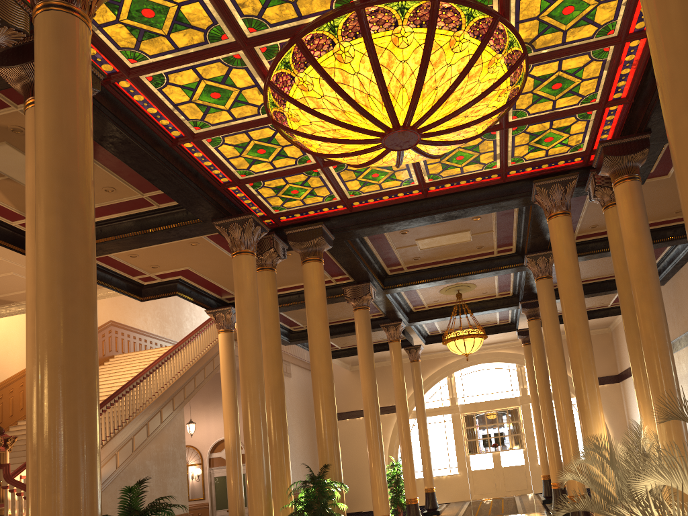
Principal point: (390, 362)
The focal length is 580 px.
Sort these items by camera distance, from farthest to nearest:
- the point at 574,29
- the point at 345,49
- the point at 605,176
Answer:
the point at 605,176
the point at 574,29
the point at 345,49

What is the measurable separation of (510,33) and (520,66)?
0.52m

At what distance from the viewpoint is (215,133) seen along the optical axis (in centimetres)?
703

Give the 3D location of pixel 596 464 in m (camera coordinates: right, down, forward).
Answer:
(2.91, 1.44, 8.18)

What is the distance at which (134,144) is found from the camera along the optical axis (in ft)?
21.7

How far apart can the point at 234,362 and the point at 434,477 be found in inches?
523

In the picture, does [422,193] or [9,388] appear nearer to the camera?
[422,193]

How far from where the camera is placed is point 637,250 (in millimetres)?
7688

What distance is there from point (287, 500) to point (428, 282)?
6.33 meters

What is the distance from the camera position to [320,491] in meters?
8.67

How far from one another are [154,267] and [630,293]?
853cm

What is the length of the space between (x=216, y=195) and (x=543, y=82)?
464cm

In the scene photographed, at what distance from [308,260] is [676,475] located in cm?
714

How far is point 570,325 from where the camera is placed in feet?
28.1

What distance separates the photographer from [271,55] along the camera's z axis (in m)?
5.89

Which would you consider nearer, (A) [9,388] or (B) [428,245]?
(B) [428,245]

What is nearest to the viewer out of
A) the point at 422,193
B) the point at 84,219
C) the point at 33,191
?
the point at 84,219

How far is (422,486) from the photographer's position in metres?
24.5

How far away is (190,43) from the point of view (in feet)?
18.3

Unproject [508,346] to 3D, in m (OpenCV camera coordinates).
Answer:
(5.03, -0.67, 24.88)

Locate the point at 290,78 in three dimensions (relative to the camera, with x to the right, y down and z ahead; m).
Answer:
(-1.05, -2.89, 5.96)

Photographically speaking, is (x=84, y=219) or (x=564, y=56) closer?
(x=84, y=219)

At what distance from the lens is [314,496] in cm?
830
